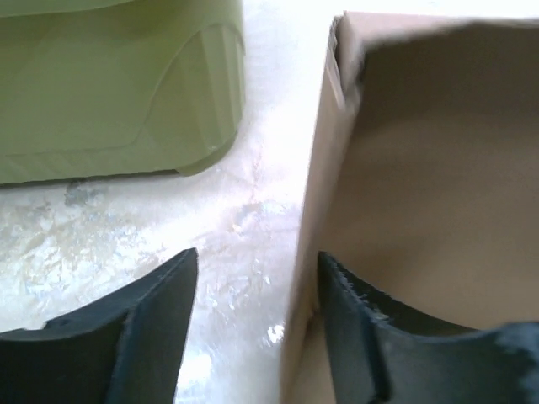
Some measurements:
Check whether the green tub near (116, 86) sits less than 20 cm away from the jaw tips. Yep
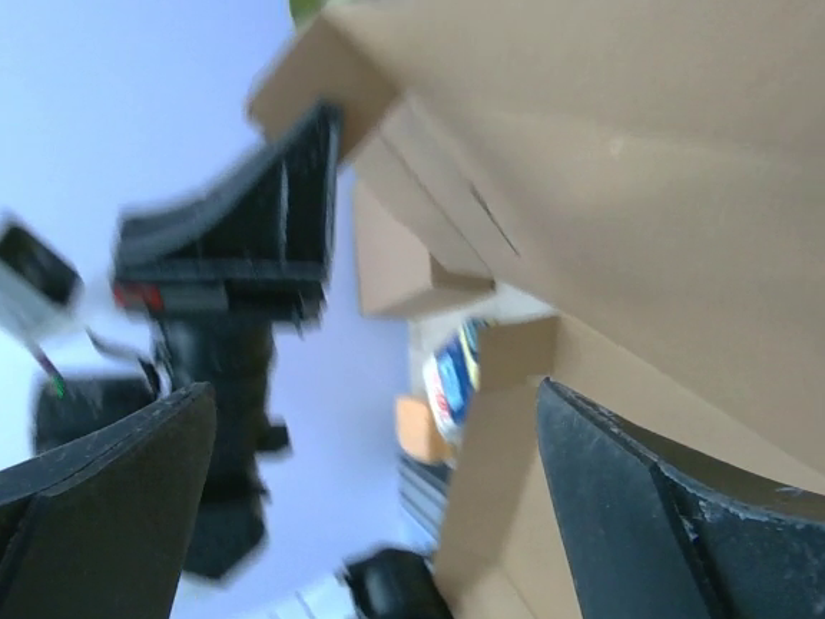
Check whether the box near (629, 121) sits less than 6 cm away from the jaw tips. Nope
